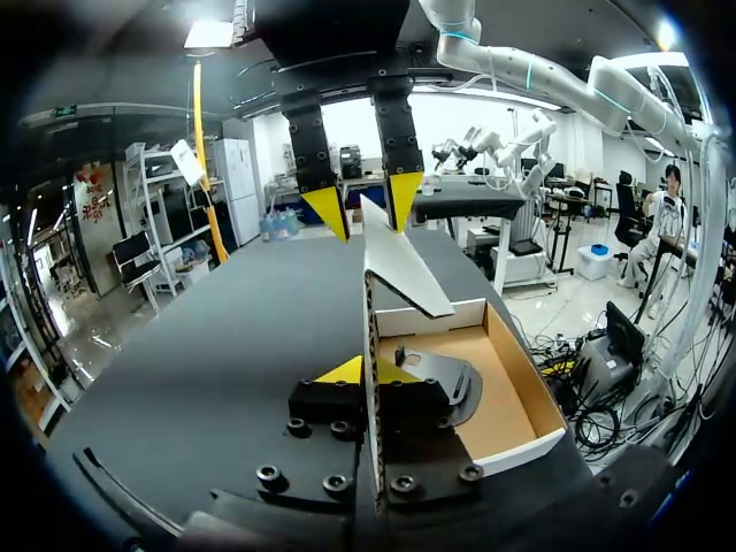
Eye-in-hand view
Query: Out of point (382, 300) and point (294, 225), which one is the farther away?
Result: Point (294, 225).
Query: Do you think point (238, 375) or point (303, 431) is closer to the camera?
Result: Point (303, 431).
Query: How far into the scene is point (171, 299), counting from the camera (cm)? Round it.
Result: About 221 cm.
Query: depth of point (258, 213)
Answer in cm. Round it.
Result: About 423 cm.
